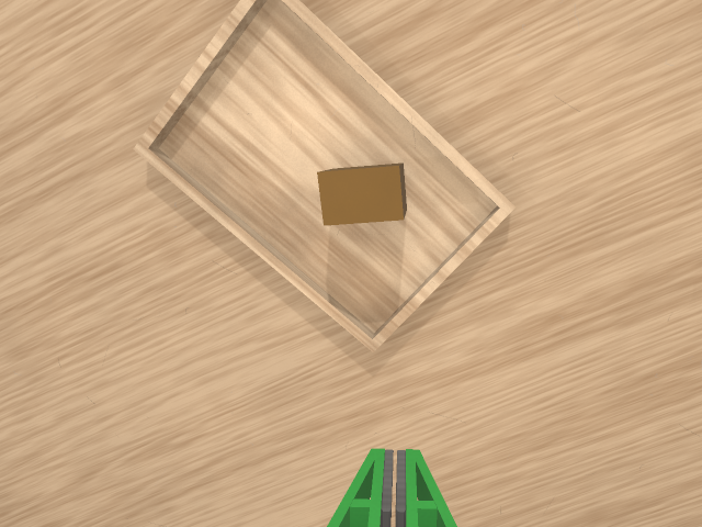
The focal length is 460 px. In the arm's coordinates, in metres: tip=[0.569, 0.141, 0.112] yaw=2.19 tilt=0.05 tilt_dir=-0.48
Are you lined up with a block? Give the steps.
Block: pixel (362, 194)
Going straight down, the gripper lands at: (410, 306)
Offset right in the picture ≈ -0.024 m
Offset up in the picture ≈ 0.064 m
Picture right, in the arm's axes = (cos(yaw), sin(yaw)) = (cos(2.19), sin(2.19)) = (-0.580, 0.814)
Picture up, in the arm's axes = (-sin(yaw), cos(yaw)) = (-0.814, -0.580)
Move = offset right × picture right + offset up × picture up = -0.024 × (-0.580, 0.814) + 0.064 × (-0.814, -0.580) = (-0.038, -0.057) m
New position = tip + move = (0.569, 0.141) + (-0.038, -0.057) = (0.531, 0.084) m
Distance to move = √((-0.038)² + (-0.057)²) = 0.069 m
Lined up (within 0.02 m)? 0.069 ≥ 0.02, so no
